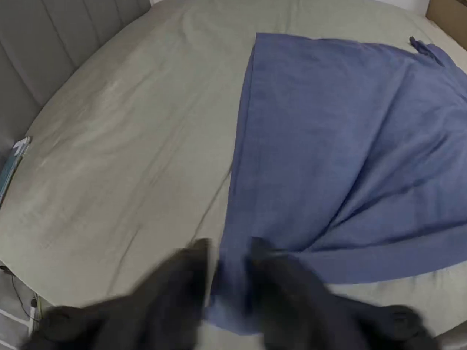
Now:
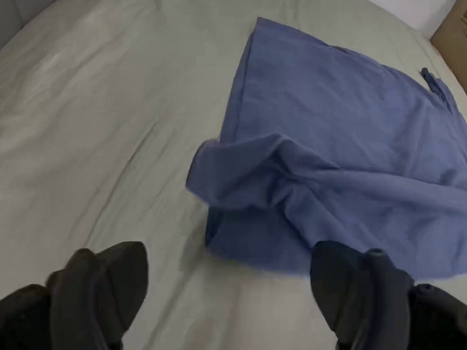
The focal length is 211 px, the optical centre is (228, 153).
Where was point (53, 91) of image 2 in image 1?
[122, 101]
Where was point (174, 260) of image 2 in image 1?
[217, 173]
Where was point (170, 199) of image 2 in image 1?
[212, 141]
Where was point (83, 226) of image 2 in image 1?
[155, 166]
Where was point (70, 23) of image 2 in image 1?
[119, 61]
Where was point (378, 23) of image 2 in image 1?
[366, 12]
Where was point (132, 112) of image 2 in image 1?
[182, 102]
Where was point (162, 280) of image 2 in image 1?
[209, 186]
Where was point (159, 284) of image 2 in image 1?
[207, 189]
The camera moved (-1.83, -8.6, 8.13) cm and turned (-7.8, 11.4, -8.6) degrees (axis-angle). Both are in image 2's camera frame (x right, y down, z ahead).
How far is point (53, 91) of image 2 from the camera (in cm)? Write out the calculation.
In image 1: (122, 101)
Lens distortion: too large to triangulate
Depth ≈ 17.9 cm
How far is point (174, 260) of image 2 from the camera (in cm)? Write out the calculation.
In image 1: (217, 173)
Lens distortion: too large to triangulate
Depth ≈ 12.8 cm
